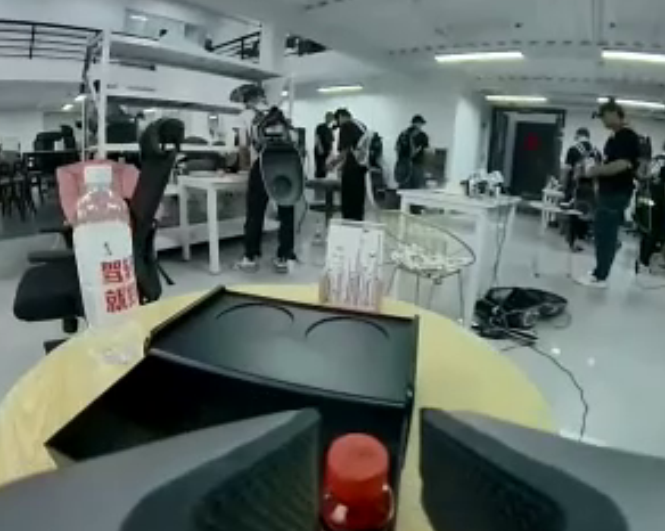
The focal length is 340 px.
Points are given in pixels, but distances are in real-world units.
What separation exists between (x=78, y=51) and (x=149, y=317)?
8.864 m

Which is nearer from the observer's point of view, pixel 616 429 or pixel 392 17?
pixel 616 429

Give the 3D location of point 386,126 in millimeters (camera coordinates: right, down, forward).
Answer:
(769, -2076, 4821)

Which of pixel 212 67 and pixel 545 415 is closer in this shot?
pixel 545 415

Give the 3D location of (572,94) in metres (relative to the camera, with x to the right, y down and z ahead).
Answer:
(3.585, -2.590, 4.073)

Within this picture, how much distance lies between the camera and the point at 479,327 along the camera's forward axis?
197.4cm

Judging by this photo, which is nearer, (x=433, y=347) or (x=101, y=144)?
(x=433, y=347)

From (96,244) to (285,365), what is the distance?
0.803 ft

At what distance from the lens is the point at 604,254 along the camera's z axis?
259.4cm

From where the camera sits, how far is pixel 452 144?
4307 mm

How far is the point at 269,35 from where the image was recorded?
363.8cm

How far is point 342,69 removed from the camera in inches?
193.47

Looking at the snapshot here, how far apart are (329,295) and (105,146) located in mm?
2608

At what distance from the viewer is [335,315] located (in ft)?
1.268

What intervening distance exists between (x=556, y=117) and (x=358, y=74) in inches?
123.78

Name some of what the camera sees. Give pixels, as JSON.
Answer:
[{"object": "bottle", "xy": [356, 493]}]

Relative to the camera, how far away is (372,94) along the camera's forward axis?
4806mm

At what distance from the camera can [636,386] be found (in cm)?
138.5
